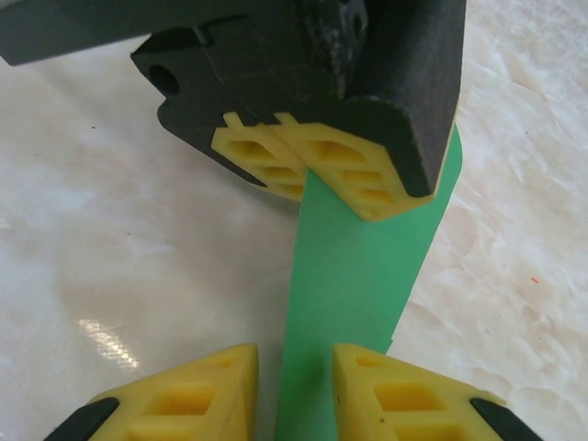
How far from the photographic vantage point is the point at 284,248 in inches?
5.32

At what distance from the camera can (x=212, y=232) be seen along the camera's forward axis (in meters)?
0.127

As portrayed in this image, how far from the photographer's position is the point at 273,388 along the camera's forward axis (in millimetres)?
114

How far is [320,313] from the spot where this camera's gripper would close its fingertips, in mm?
18

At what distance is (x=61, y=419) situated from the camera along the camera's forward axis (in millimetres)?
91

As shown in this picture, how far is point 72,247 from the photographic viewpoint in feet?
0.356

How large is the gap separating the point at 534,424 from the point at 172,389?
0.150m

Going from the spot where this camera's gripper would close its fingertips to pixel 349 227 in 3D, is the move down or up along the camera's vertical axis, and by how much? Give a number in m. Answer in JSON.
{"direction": "up", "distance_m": 0.034}

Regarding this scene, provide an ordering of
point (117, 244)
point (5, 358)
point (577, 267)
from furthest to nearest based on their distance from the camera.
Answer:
point (577, 267), point (117, 244), point (5, 358)

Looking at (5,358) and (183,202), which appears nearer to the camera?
(5,358)

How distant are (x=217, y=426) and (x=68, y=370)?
6.3 cm

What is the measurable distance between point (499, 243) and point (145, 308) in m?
0.167

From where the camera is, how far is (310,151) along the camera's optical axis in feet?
0.278

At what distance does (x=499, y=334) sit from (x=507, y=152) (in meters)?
0.118

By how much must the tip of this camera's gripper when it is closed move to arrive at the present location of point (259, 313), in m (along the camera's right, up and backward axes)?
(-0.012, 0.005, -0.028)

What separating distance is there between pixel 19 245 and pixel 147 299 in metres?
0.039

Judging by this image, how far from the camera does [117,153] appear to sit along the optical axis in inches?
4.95

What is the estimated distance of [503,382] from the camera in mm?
147

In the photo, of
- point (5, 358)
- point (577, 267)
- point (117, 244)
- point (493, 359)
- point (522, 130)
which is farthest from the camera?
point (522, 130)

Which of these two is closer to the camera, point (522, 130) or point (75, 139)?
point (75, 139)

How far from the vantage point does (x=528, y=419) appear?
144 millimetres

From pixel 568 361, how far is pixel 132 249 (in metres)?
0.194

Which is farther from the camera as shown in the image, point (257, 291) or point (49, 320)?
point (257, 291)

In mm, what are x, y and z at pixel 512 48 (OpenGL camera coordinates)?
(173, 140, -284)

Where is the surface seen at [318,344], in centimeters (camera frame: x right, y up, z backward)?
(0.7, -3.5, -10.6)

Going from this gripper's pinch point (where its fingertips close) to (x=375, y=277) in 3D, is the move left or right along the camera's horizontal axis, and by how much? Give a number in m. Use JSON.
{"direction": "right", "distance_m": 0.028}

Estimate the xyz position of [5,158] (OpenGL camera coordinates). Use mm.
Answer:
(-90, 21, -112)
